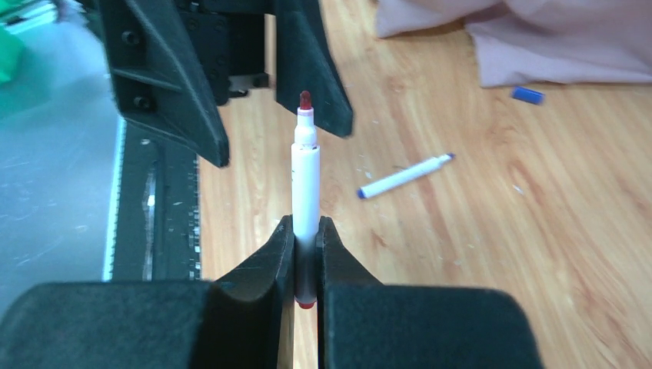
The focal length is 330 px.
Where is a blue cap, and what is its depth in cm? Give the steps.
Pixel: (523, 94)
Opposite edges: (513, 91), (542, 99)
Apparent size = sqrt((542 - 513)**2 + (99 - 91)**2) = 30 px
True size ~ 3.1 cm
Distance = focal length * true size / apparent size = 330 * 3.1 / 30 = 34.1 cm
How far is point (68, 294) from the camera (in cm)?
3.3
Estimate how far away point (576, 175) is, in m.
0.322
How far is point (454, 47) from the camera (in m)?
0.415
